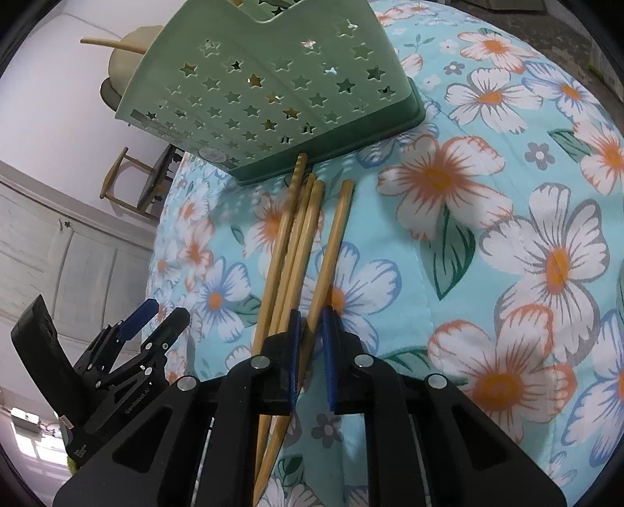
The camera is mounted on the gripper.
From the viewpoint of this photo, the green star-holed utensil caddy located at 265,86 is 10.6 cm away.
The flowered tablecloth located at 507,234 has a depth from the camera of 7.6 cm.
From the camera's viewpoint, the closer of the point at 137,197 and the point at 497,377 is the point at 497,377.
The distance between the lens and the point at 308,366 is 11.5 cm.
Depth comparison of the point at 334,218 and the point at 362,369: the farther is the point at 334,218.
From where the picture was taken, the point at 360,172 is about 13.5 cm away.
